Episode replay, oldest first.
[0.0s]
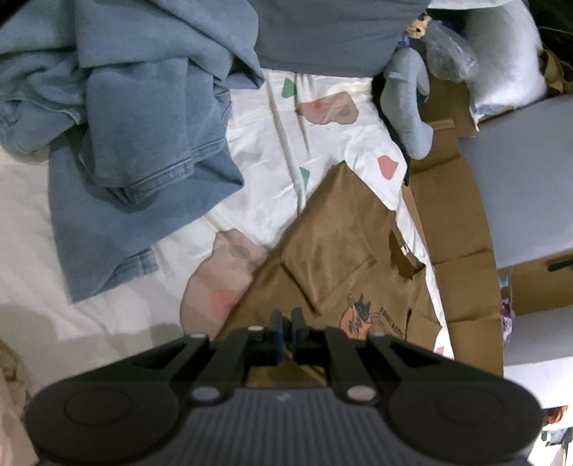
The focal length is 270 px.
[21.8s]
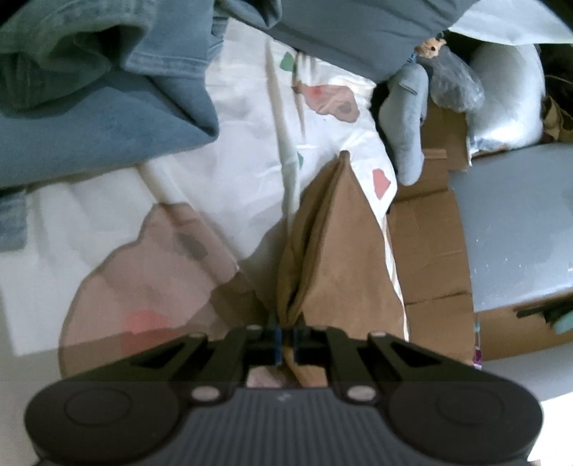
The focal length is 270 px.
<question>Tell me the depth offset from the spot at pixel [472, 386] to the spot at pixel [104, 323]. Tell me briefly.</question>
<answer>The spot at pixel [104, 323] is 2.5 inches farther back.</answer>
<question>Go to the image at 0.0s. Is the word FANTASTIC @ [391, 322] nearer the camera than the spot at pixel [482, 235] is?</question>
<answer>Yep.</answer>
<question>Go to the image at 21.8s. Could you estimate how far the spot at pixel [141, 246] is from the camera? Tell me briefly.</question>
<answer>Estimated at 5.5 inches.</answer>
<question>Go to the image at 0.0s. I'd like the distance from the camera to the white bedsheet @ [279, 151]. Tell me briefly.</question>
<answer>It's roughly 15.8 inches from the lens.</answer>
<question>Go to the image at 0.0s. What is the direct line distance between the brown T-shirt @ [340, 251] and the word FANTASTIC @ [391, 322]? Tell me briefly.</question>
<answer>8.2 inches</answer>
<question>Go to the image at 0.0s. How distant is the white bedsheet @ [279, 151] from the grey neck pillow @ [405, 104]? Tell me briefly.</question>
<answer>Straight line: 14.1 inches.</answer>
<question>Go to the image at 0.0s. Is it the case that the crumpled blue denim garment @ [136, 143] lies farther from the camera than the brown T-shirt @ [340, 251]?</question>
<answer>Nope.</answer>
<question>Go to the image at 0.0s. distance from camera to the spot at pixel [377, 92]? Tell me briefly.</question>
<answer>I'd say 22.3 inches.</answer>
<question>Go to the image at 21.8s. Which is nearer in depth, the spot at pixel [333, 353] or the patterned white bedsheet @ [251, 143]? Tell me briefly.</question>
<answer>The nearer one is the spot at pixel [333, 353].</answer>
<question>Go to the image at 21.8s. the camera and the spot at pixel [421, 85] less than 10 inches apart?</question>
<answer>Nope.</answer>
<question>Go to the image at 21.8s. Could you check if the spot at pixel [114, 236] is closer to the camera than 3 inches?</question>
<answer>Nope.</answer>
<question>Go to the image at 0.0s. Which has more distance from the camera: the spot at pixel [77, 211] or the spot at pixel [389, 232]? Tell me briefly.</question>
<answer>The spot at pixel [389, 232] lies farther out.</answer>
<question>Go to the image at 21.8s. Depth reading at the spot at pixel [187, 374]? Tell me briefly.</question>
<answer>2.7 inches or so.</answer>
